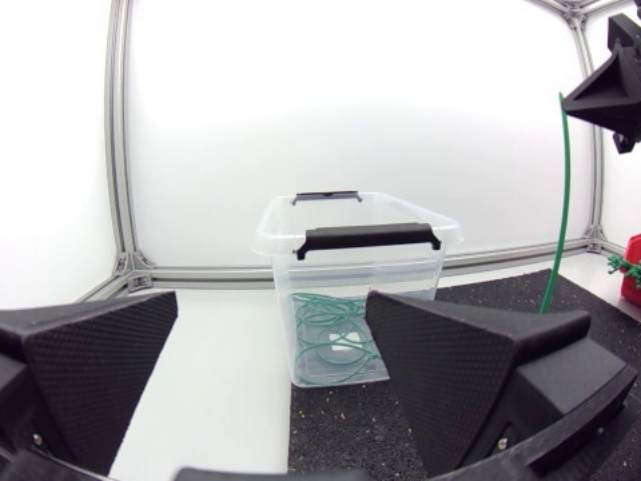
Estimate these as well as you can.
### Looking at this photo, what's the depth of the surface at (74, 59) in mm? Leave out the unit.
344

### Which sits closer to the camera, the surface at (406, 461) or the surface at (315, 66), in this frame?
surface at (406, 461)

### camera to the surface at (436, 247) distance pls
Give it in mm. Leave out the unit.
240

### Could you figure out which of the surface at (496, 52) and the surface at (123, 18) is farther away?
surface at (496, 52)

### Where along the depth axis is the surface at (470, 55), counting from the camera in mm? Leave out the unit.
560

